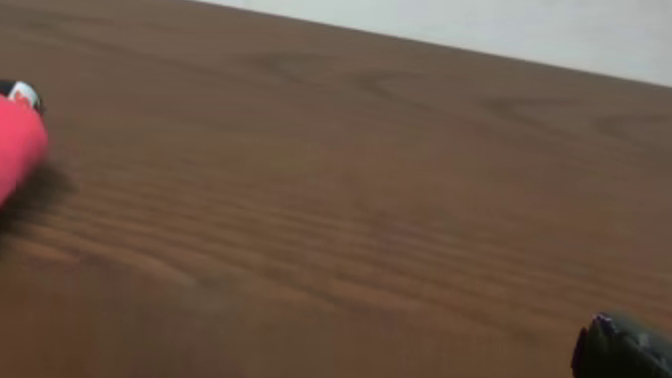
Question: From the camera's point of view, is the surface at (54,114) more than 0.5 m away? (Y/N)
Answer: N

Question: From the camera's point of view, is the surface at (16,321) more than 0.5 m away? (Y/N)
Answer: N

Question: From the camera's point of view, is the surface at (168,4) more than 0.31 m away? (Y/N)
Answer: Y

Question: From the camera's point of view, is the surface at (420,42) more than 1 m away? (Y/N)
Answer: N

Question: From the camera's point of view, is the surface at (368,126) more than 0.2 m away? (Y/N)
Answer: Y

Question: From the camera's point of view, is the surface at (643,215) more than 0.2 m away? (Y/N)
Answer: Y

